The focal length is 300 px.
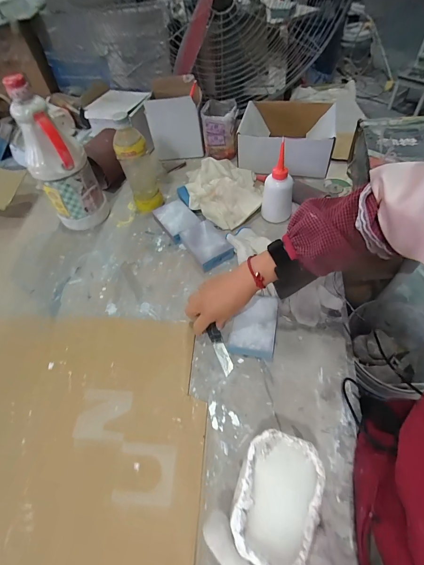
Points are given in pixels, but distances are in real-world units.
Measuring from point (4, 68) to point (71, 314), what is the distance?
832 millimetres

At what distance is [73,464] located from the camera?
40.9cm

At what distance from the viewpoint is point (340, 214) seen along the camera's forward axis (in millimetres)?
362

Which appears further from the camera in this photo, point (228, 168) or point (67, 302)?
point (228, 168)

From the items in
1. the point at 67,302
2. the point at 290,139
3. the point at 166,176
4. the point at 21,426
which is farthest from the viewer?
the point at 166,176

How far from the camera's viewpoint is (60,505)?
1.259 ft

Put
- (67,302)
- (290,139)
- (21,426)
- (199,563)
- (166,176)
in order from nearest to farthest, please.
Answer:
1. (199,563)
2. (21,426)
3. (67,302)
4. (290,139)
5. (166,176)

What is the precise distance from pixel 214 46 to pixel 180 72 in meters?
0.116

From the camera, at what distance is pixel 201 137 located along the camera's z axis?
76.4 cm

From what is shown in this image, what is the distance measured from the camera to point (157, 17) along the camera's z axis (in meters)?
0.810

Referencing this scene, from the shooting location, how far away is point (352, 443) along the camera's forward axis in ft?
1.302

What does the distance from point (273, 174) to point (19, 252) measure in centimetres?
54.9

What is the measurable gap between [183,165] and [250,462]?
0.692 meters

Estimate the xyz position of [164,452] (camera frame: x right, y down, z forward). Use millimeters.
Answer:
(-63, 227, 410)

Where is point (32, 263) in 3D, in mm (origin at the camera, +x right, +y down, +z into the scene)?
(-369, -39, 629)

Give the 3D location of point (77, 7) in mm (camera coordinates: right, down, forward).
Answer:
(-340, -695, 760)

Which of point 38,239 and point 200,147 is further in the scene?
point 200,147

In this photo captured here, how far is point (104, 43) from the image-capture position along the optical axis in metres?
0.833

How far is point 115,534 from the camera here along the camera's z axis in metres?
0.364

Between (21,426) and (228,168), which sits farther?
(228,168)

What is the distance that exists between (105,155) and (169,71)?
1.345ft

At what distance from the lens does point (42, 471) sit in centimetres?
40.7

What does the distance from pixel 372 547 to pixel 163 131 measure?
2.743 feet
